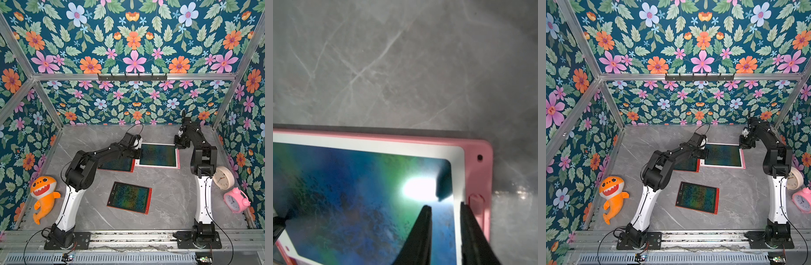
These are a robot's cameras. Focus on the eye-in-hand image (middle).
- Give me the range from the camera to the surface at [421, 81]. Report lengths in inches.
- approx. 3.4 in
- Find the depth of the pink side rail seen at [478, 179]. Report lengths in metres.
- approx. 0.084 m
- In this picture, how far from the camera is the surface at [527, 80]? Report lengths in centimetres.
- approx. 6.1 cm
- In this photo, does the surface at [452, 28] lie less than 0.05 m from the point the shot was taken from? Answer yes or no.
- no
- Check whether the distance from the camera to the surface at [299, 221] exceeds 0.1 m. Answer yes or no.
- yes
